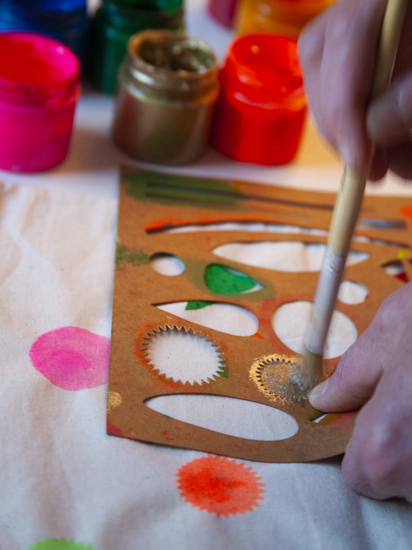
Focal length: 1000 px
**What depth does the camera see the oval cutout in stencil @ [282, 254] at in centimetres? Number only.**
36.8

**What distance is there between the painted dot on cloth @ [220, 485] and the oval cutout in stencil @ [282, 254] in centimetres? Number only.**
10.6

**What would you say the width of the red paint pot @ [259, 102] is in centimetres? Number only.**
3.5

